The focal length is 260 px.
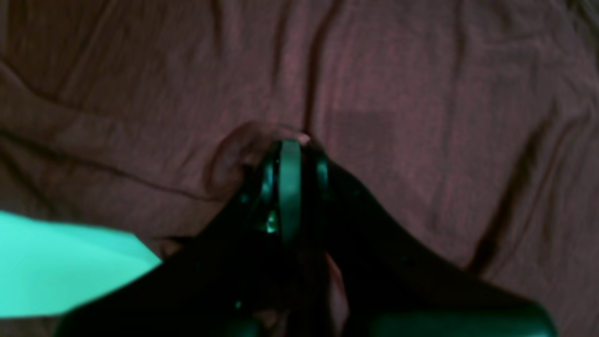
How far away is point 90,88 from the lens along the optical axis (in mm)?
151

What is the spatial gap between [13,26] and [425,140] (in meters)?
0.264

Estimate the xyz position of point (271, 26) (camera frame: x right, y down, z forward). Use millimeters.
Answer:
(-17, -87, 157)

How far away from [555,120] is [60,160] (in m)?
0.285

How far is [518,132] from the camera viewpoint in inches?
5.74

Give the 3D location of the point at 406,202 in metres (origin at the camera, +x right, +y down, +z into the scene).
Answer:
(0.059, 0.018, 0.140)

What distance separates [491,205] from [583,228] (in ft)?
0.164

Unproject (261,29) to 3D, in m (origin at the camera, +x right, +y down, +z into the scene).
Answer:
(-0.023, -0.085, 0.156)

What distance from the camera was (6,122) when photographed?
148mm

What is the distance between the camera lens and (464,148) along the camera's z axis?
14.5 centimetres

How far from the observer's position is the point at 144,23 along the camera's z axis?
0.158m

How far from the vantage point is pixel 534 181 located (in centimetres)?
14.0

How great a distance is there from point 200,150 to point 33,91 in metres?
0.110

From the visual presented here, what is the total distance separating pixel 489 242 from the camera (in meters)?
0.136

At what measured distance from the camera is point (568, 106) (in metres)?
0.147

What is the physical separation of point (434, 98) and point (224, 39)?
13.0 centimetres

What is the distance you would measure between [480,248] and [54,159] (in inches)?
9.46

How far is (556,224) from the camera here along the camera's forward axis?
136mm
